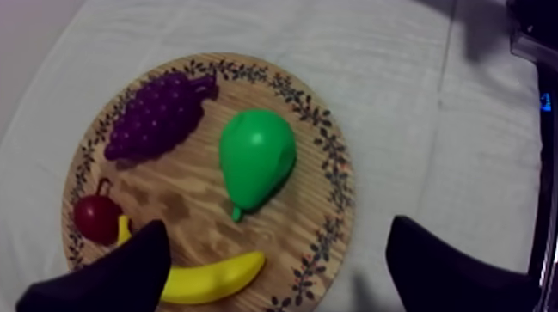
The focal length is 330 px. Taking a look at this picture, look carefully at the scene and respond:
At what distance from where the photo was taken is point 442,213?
10.81 inches

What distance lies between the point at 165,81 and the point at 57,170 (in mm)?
213

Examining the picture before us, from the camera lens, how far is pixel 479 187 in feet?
0.903

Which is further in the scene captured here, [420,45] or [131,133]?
[420,45]

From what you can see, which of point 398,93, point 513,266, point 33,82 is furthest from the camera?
point 33,82

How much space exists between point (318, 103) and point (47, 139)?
0.381 m

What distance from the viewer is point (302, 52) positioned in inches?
14.46

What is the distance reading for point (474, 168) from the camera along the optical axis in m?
0.283

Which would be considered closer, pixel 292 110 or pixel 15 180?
pixel 292 110

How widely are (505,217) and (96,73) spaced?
53.7 cm

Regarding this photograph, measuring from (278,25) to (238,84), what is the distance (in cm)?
10.3

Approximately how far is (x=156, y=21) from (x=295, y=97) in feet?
0.861

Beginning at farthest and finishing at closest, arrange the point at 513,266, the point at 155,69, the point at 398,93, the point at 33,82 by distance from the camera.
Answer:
1. the point at 33,82
2. the point at 155,69
3. the point at 398,93
4. the point at 513,266

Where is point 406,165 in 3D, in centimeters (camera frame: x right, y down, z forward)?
(12.0, 0.9, 29.7)

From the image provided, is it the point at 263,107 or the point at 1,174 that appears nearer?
the point at 263,107

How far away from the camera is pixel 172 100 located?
30.9 centimetres

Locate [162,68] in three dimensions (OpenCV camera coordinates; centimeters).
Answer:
(-14.1, -10.7, 37.7)

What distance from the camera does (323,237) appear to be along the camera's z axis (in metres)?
0.279

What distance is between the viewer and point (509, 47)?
32.2cm

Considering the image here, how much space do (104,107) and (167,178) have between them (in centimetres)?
14.0

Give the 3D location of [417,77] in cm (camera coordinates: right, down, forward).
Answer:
(14.9, -8.5, 33.0)

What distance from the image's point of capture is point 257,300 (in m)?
0.271

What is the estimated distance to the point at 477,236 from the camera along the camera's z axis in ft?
0.852
